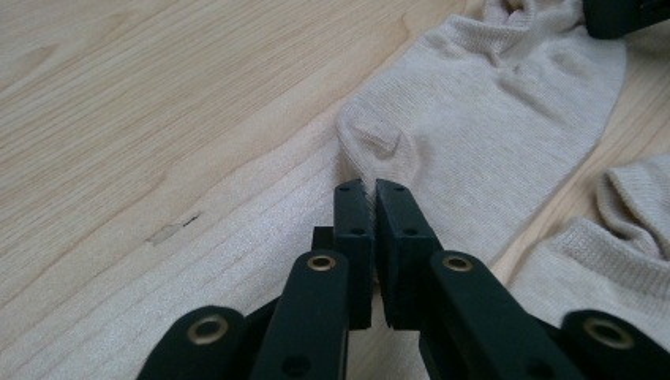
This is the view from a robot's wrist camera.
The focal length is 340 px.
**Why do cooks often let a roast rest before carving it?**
Resting helps the meat hold on to its juices when it is cut.

**How much farther from the camera is the surface at 48,125 than the surface at 474,292?**
Around 7.1 cm.

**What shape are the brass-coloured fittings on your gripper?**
The brass-coloured fittings are round, like small rings.

**which of the surface at 391,306 and the surface at 413,155 does the camera see from farther away**
The surface at 413,155.

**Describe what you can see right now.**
My black gripper is pinching the edge of a beige sock on a light wooden surface, with another beige knit item to the right and part of a black object at the top right.

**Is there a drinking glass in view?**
No, there is no drinking glass in view.

